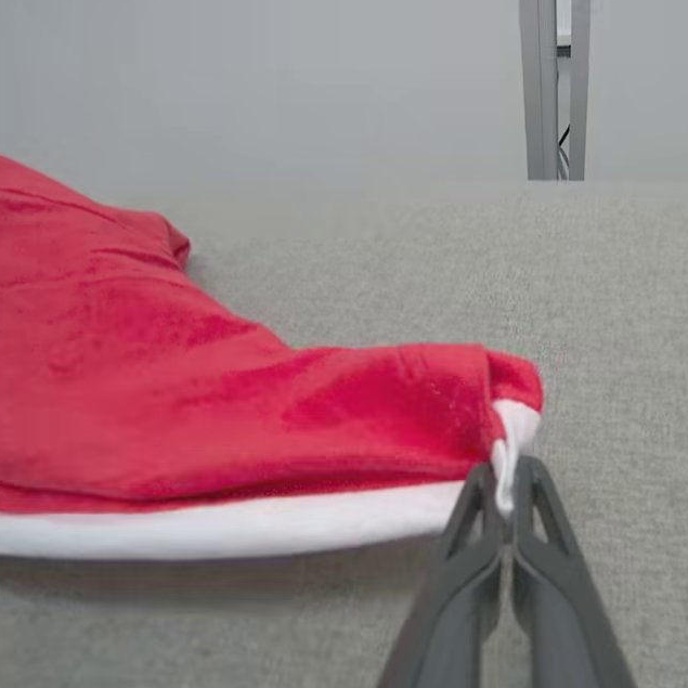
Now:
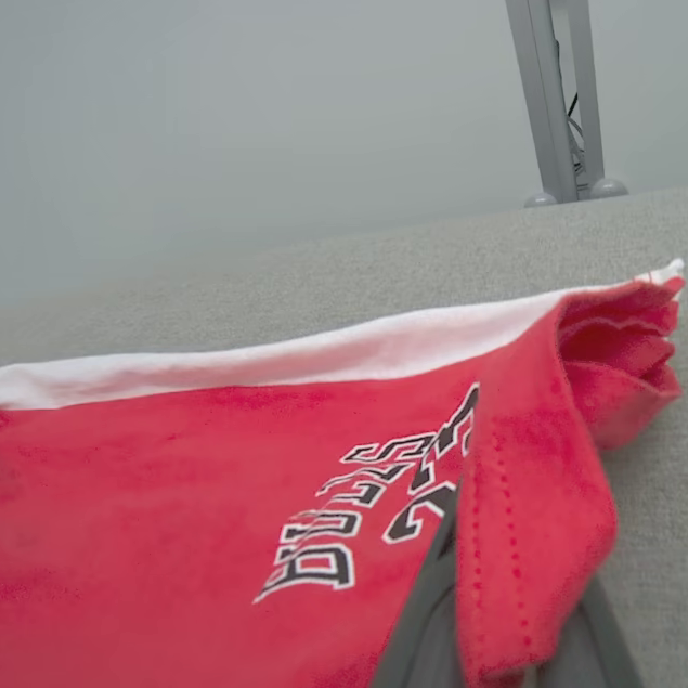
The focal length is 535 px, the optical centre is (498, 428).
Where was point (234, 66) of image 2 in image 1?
[264, 31]
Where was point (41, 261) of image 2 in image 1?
hidden
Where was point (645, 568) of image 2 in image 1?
[593, 364]
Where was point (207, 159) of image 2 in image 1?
[219, 112]
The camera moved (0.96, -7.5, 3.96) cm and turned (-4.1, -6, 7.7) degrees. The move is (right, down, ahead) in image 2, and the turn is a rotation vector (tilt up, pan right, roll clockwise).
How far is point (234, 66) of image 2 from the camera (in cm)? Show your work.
Same point in image 1: (264, 31)
Lens distortion: too large to triangulate
Estimated depth: about 51.0 cm
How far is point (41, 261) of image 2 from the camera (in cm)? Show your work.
Same point in image 1: hidden, so can't triangulate
Estimated depth: about 72.6 cm
